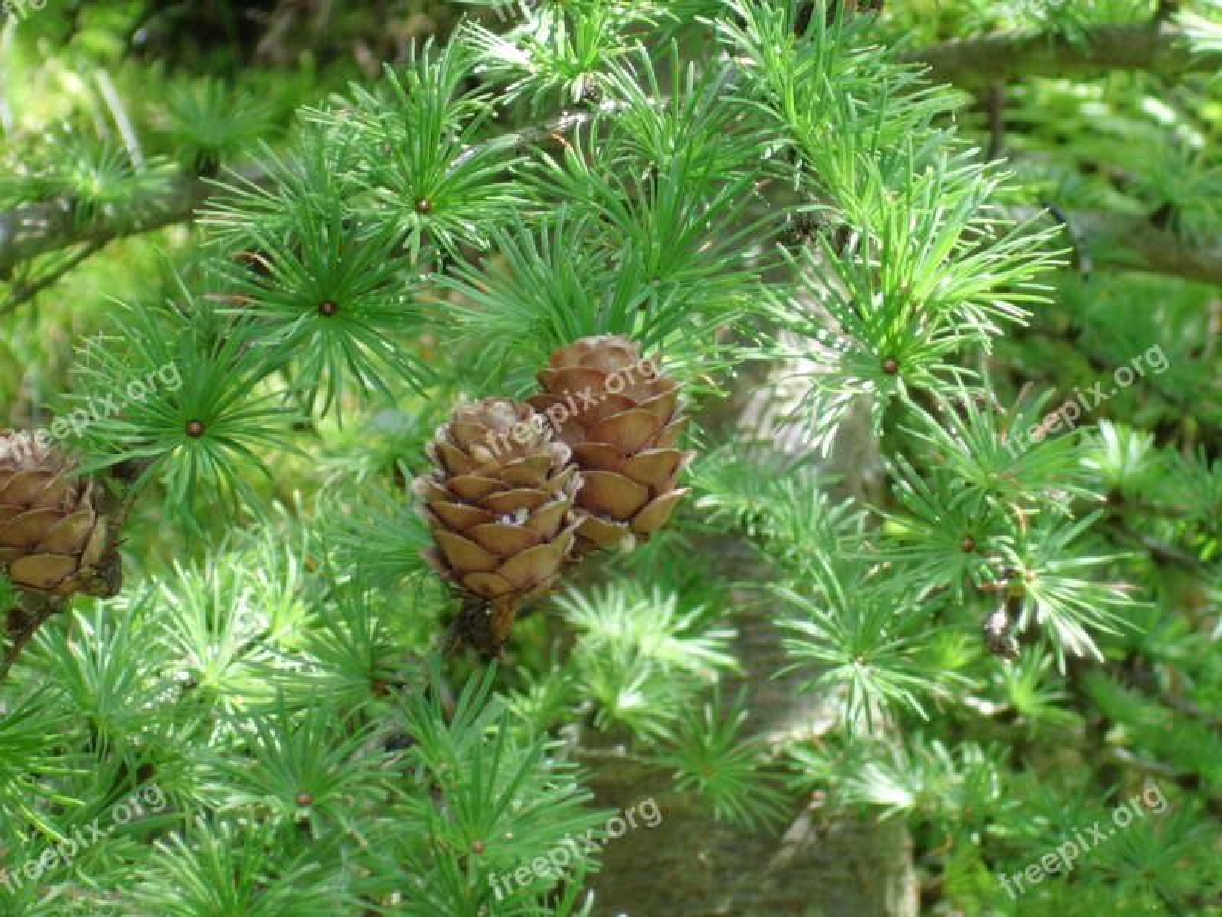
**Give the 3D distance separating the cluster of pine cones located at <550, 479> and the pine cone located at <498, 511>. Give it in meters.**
0.009 metres

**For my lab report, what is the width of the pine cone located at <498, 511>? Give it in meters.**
0.020 metres

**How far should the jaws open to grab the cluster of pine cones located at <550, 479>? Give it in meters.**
0.041 metres

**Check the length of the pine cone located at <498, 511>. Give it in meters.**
0.035 metres

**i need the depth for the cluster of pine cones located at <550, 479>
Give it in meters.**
0.269 metres

